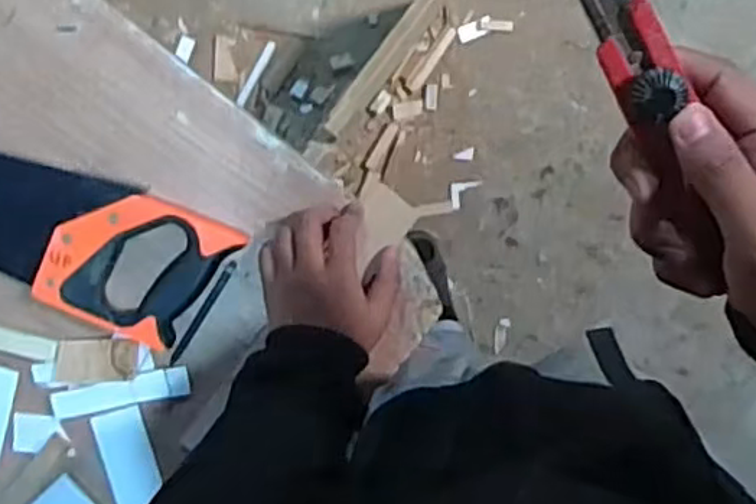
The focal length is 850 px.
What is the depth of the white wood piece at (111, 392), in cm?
72.1
